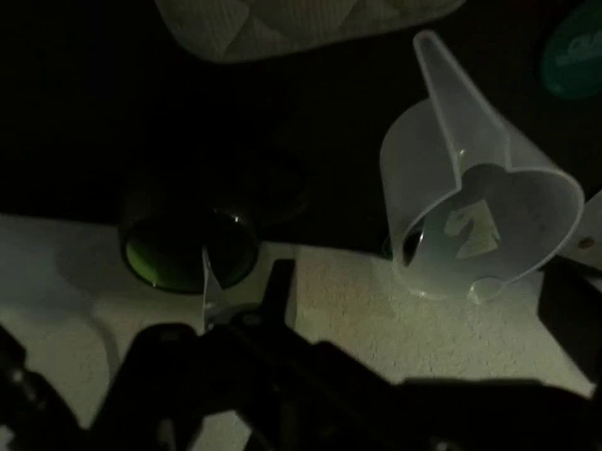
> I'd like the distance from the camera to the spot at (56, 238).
around 0.405m
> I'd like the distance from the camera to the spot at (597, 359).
around 0.118m
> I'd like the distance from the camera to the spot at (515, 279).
around 0.345m
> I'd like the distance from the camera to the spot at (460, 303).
around 0.476m
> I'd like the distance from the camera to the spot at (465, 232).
around 0.388m
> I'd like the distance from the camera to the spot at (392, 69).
around 0.333m
